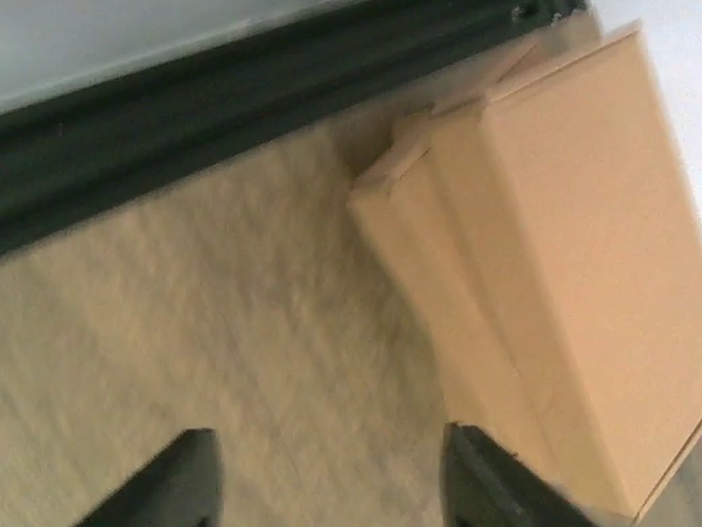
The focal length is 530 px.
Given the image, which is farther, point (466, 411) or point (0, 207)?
point (466, 411)

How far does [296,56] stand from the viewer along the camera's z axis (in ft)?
1.024

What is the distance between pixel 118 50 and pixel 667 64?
0.412 metres

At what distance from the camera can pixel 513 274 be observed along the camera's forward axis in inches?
8.79

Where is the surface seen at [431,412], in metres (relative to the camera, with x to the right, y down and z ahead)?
(0.046, 0.086, 0.307)

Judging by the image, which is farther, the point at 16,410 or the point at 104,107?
the point at 104,107

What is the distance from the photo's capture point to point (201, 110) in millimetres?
269

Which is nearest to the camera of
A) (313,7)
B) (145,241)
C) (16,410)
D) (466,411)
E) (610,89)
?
(16,410)

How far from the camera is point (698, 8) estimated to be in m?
0.399

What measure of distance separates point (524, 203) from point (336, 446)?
152mm

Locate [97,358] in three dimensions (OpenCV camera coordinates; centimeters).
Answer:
(-10.4, 3.9, 21.2)

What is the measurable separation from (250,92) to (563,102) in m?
0.157

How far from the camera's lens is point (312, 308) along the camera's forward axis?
26.9 centimetres

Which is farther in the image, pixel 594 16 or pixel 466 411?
pixel 594 16

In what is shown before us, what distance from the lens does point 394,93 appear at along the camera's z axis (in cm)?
30.9

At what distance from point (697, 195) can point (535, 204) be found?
33.2 cm

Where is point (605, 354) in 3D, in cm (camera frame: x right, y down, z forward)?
(11.1, 4.0, 23.5)

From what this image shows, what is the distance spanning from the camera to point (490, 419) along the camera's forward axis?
277mm

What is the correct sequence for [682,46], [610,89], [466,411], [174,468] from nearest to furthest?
[174,468]
[610,89]
[466,411]
[682,46]

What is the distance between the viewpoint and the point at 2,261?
0.195 meters

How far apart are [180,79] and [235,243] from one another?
0.326 feet

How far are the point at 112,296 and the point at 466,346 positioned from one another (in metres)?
0.164

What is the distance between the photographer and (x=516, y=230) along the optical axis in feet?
0.698
